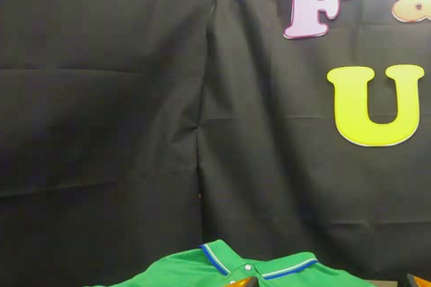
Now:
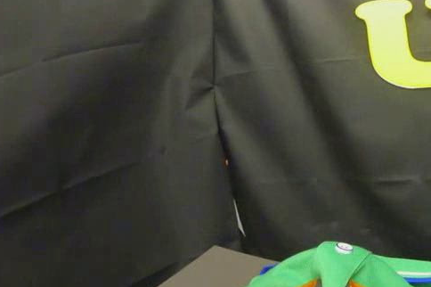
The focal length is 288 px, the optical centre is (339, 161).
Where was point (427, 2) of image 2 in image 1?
[388, 71]
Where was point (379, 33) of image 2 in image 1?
[344, 96]
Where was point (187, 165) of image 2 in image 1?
[165, 192]
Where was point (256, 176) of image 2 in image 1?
[223, 211]
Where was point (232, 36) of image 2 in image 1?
[220, 83]
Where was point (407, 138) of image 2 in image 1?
[358, 187]
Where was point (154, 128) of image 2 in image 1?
[142, 154]
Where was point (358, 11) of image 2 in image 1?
[329, 75]
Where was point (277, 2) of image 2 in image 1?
[262, 58]
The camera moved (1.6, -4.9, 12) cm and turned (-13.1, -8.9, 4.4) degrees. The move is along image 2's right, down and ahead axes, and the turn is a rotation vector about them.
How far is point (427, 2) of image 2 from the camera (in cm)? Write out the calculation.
Match in image 1: (388, 71)
Lens distortion: too large to triangulate
Depth ≈ 66.2 cm
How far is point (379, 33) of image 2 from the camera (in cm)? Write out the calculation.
Match in image 1: (344, 96)
Lens distortion: too large to triangulate
Depth ≈ 71.8 cm
